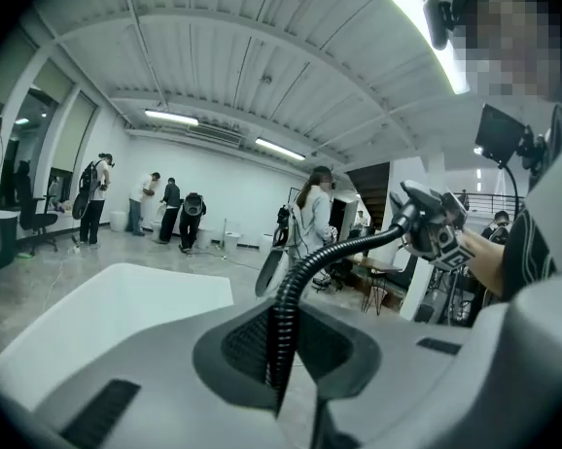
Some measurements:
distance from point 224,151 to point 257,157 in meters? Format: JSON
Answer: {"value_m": 0.86}
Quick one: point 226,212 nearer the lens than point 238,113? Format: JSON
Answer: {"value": false}
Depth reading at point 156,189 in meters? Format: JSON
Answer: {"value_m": 2.96}
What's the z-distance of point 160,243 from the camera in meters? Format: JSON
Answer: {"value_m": 2.52}
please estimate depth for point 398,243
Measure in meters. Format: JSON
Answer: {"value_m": 2.27}
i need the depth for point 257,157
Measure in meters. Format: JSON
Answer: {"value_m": 3.66}
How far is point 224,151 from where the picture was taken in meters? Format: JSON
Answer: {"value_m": 3.30}
